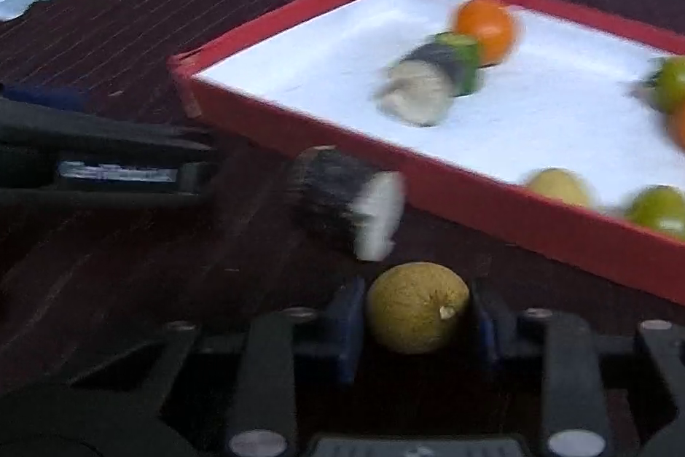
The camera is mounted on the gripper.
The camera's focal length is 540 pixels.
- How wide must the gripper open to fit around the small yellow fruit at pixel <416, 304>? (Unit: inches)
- 0.9 inches wide.
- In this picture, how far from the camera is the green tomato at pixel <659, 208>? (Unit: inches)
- Close to 7.1 inches.
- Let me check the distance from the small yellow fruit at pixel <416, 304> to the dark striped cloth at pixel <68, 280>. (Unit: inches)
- 5.5 inches
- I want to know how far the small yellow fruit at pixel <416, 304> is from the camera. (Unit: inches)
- About 5.0 inches from the camera.
